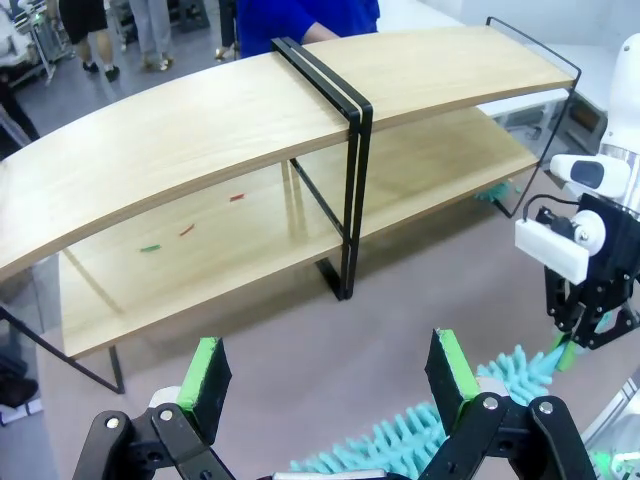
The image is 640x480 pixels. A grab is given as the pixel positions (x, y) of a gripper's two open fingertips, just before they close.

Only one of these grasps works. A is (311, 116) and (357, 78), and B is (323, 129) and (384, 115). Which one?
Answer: A

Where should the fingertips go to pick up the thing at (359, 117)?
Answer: [[296, 88], [351, 78]]

